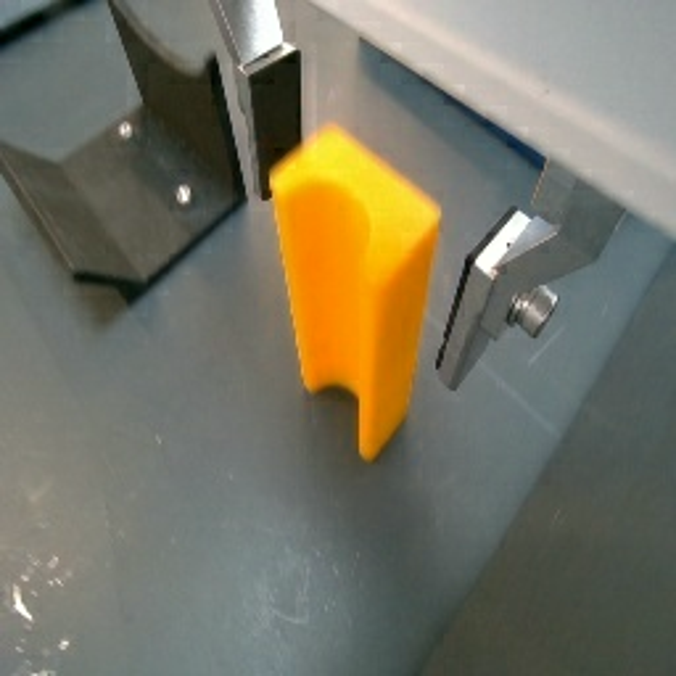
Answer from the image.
From this vantage point, how far off is point (344, 471)? -> 19.3cm
What distance separates point (341, 397) from point (326, 236)? -> 8.2cm
Distance from camera to point (458, 59): does it exceed 5cm? -> yes
In terms of distance from the camera, does point (500, 384) exceed point (447, 640)? -> yes
Point (162, 521) is it farther from camera than point (326, 236)? -> yes
Estimate, in the real 3D scene, the distance from point (500, 384) to point (458, 59). -> 15.8cm
Judging from the image, how far is point (447, 640) from point (344, 471)? -> 6.7cm
Distance of point (341, 397) from the lens? -> 20.9cm
